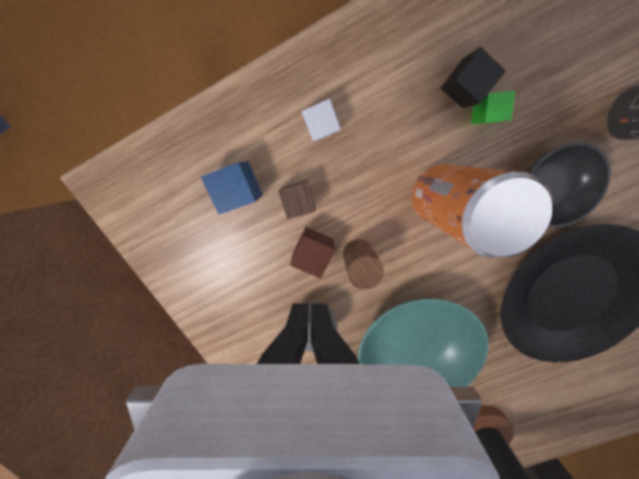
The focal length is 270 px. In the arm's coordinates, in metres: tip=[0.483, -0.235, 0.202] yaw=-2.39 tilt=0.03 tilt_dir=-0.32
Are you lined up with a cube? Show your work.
Cube: at (312, 252)
Going straight down, the gripper lands at: (313, 221)
Gap right in the picture ≈ -0.001 m
Gap up in the picture ≈ -0.025 m
Picture right, in the arm's axes = (cos(yaw), sin(yaw)) = (cos(-2.39), sin(-2.39)) = (-0.731, -0.683)
Picture up, in the arm's axes = (-sin(yaw), cos(yaw)) = (0.683, -0.731)
Move = gap right × picture right + gap up × picture up = -0.001 × (-0.731, -0.683) + (-0.025) × (0.683, -0.731) = (-0.016, 0.019) m
Target = tip + move = (0.483, -0.235) + (-0.016, 0.019) = (0.467, -0.216) m
Length of the move = √((-0.016)² + 0.019²) = 0.025 m
Lined up (within 0.02 m)? 0.025 ≥ 0.02, so no
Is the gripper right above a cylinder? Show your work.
Cylinder: at (362, 265)
Going straight down, the gripper lands at: (313, 221)
Gap right in the picture ≈ 0.051 m
Gap up in the picture ≈ -0.030 m
Picture right, in the arm's axes = (cos(yaw), sin(yaw)) = (cos(-2.39), sin(-2.39)) = (-0.731, -0.683)
Picture up, in the arm's axes = (-sin(yaw), cos(yaw)) = (0.683, -0.731)
Move = gap right × picture right + gap up × picture up = 0.051 × (-0.731, -0.683) + (-0.030) × (0.683, -0.731) = (-0.058, -0.013) m
Target = tip + move = (0.483, -0.235) + (-0.058, -0.013) = (0.425, -0.248) m
Length of the move = √((-0.058)² + (-0.013)²) = 0.059 m
Lined up (within 0.02 m)? 0.059 ≥ 0.02, so no
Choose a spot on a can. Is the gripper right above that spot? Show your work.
Can: at (484, 207)
Going straight down, the gripper lands at: (313, 221)
Gap right in the picture ≈ 0.123 m
Gap up in the picture ≈ 0.045 m
Picture right, in the arm's axes = (cos(yaw), sin(yaw)) = (cos(-2.39), sin(-2.39)) = (-0.731, -0.683)
Picture up, in the arm's axes = (-sin(yaw), cos(yaw)) = (0.683, -0.731)
Move = gap right × picture right + gap up × picture up = 0.123 × (-0.731, -0.683) + 0.045 × (0.683, -0.731) = (-0.059, -0.117) m
Target = tip + move = (0.483, -0.235) + (-0.059, -0.117) = (0.424, -0.352) m
Length of the move = √((-0.059)² + (-0.117)²) = 0.131 m
Lined up (within 0.02 m)? 0.131 ≥ 0.02, so no
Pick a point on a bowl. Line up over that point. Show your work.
Bowl: at (428, 339)
Going straight down, the gripper lands at: (313, 221)
Gap right in the picture ≈ 0.163 m
Gap up in the picture ≈ -0.164 m
Picture right, in the arm's axes = (cos(yaw), sin(yaw)) = (cos(-2.39), sin(-2.39)) = (-0.731, -0.683)
Picture up, in the arm's axes = (-sin(yaw), cos(yaw)) = (0.683, -0.731)
Move = gap right × picture right + gap up × picture up = 0.163 × (-0.731, -0.683) + (-0.164) × (0.683, -0.731) = (-0.231, 0.009) m
Target = tip + move = (0.483, -0.235) + (-0.231, 0.009) = (0.252, -0.226) m
Length of the move = √((-0.231)² + 0.009²) = 0.231 m
Already lined up (within 0.02 m)? 0.231 ≥ 0.02, so no
